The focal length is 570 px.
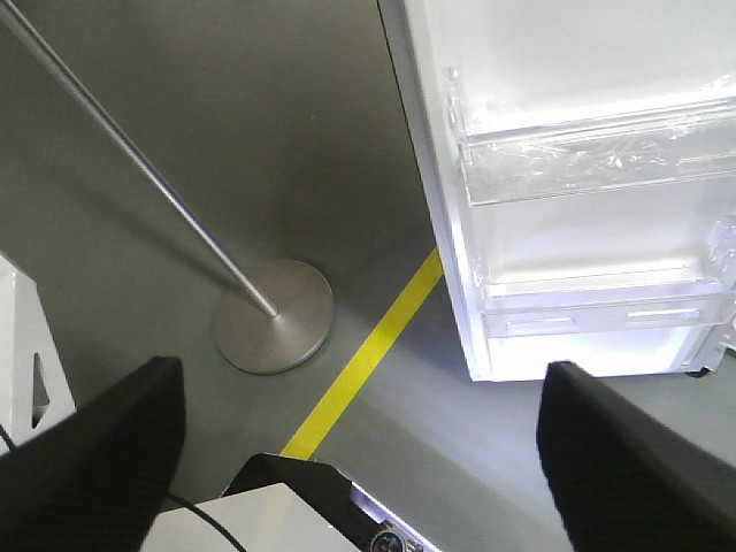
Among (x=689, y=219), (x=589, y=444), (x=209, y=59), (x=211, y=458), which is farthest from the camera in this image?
(x=209, y=59)

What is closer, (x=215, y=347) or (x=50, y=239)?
(x=215, y=347)

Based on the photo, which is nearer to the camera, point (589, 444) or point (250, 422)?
point (589, 444)

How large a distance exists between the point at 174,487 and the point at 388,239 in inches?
27.49

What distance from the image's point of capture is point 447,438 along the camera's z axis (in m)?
1.059

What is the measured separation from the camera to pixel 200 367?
4.278 feet

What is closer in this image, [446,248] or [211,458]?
[446,248]

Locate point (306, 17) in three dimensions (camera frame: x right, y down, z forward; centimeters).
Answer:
(-20.8, -81.4, 190.4)

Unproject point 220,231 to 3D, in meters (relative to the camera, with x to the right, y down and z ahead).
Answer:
(-0.394, -0.076, 1.505)

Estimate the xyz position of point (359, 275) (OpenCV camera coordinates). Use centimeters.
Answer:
(-2.1, 3.5, 130.0)

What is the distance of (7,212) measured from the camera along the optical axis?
1.837m

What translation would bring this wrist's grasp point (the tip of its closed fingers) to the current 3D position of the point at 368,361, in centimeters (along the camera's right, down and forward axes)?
(0.0, 18.3, 106.7)

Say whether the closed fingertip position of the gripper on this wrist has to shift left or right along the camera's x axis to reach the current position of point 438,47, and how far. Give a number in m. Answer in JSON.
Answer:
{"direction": "right", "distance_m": 0.050}

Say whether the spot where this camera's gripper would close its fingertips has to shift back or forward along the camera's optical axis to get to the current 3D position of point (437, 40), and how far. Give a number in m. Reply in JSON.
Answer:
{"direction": "forward", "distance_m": 0.280}

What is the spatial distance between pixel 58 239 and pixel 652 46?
1688 millimetres

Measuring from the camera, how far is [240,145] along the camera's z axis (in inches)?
65.47

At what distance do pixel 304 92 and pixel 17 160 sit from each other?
106.9 centimetres

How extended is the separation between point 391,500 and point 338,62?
49.46 inches

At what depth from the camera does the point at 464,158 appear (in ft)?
1.495

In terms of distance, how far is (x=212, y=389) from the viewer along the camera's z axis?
1.266 metres

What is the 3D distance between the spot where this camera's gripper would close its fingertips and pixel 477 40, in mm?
376

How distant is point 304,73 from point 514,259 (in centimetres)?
126.6

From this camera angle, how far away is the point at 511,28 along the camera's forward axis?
1.390 ft

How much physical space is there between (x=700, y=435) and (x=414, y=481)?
1.606 feet

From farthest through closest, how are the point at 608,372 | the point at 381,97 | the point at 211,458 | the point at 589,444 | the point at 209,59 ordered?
1. the point at 209,59
2. the point at 381,97
3. the point at 211,458
4. the point at 608,372
5. the point at 589,444

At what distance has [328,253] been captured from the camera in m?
1.359

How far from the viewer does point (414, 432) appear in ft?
3.553
